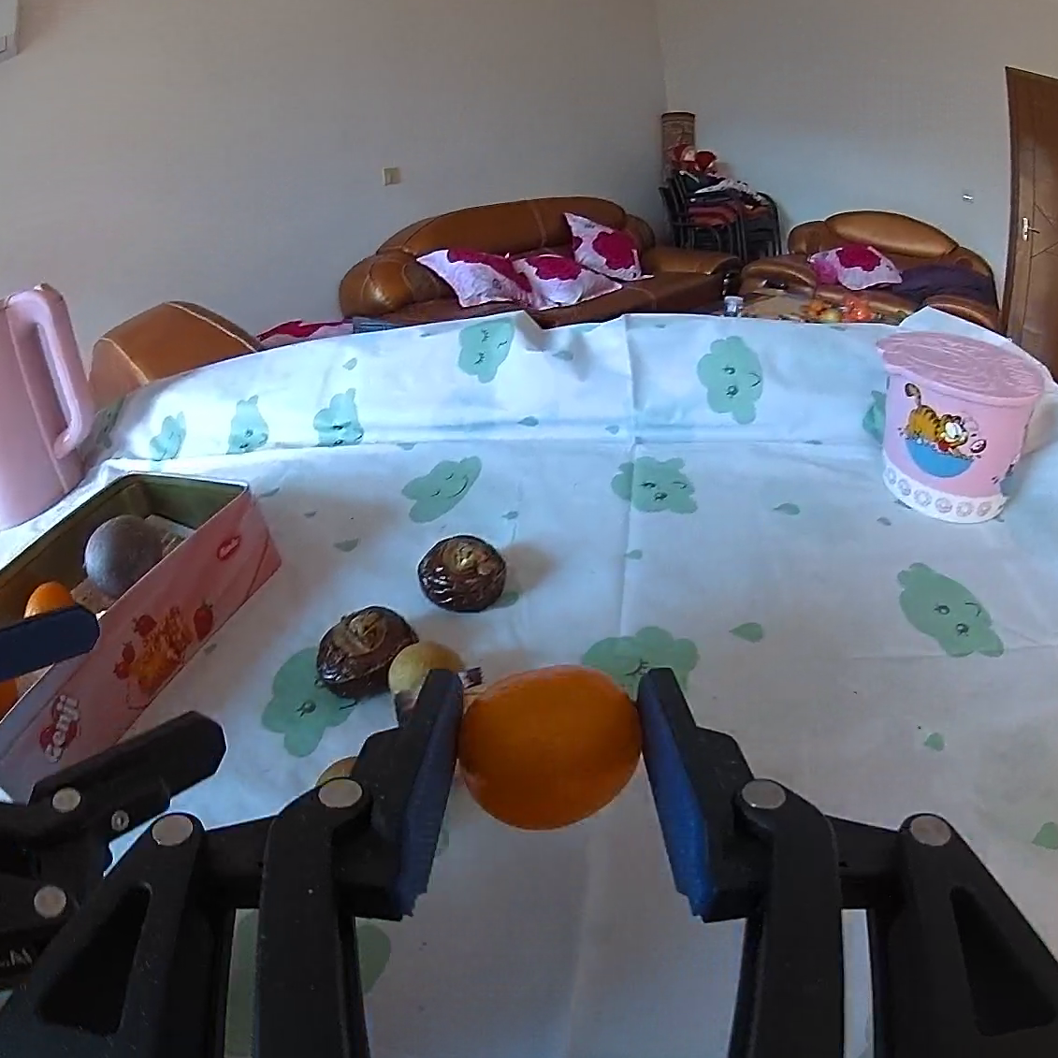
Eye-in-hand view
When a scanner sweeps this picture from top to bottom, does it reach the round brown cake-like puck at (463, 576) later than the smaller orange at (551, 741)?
No
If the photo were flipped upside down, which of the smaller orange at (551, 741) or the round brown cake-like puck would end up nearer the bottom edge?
The round brown cake-like puck
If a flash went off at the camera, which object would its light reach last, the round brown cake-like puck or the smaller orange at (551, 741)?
The round brown cake-like puck
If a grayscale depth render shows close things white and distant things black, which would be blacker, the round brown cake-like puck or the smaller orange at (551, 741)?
The round brown cake-like puck
